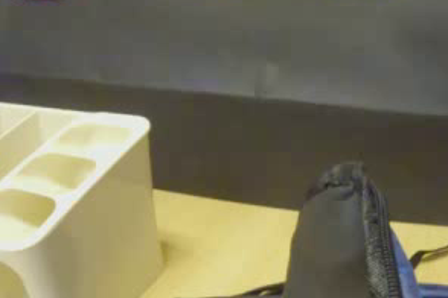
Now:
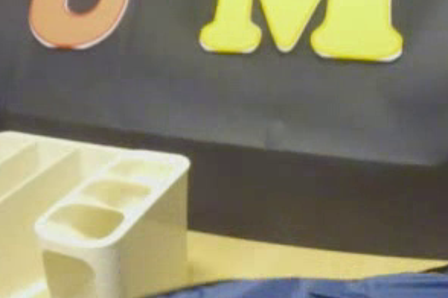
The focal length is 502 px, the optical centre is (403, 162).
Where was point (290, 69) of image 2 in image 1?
[283, 1]
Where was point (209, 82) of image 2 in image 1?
[192, 23]
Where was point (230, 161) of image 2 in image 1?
[218, 114]
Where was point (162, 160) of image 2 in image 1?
[120, 123]
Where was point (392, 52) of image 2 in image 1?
out of view
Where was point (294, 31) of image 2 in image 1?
out of view
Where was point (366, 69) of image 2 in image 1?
out of view
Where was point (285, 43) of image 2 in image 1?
out of view
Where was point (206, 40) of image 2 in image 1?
out of view
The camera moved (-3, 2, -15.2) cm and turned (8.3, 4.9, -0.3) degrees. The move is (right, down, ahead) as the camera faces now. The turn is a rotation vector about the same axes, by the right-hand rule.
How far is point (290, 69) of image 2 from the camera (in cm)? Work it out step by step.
Same point in image 1: (283, 1)
Lens distortion: too large to triangulate
Depth ≈ 79.7 cm
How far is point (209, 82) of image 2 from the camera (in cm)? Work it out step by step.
Same point in image 1: (192, 23)
Lens distortion: too large to triangulate
Depth ≈ 81.2 cm
